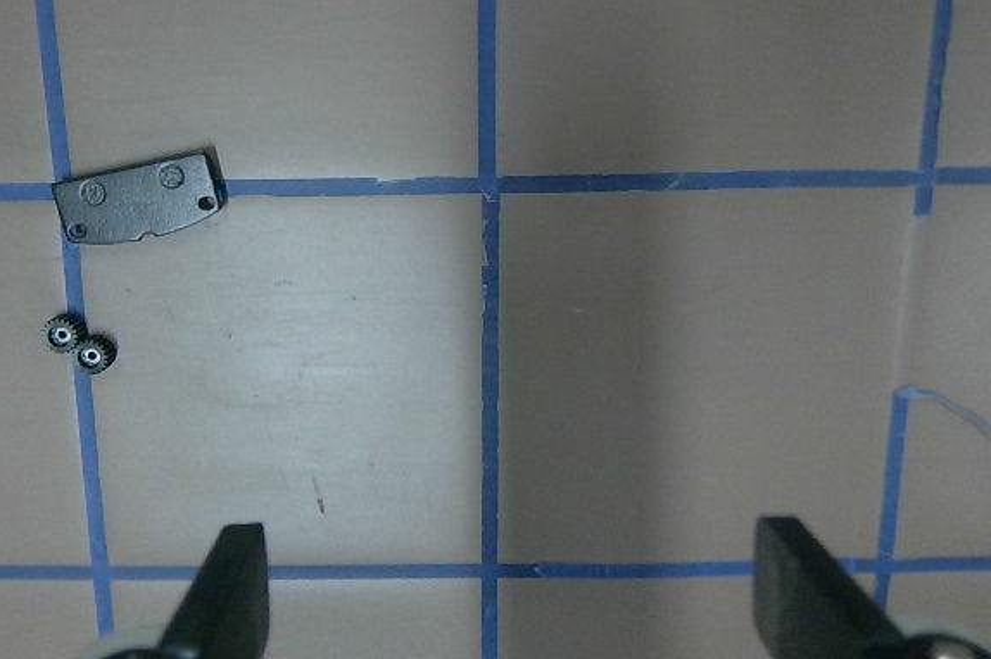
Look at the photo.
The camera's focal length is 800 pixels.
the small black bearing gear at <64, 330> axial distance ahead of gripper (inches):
11.7
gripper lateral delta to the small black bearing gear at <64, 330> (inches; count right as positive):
-9.2
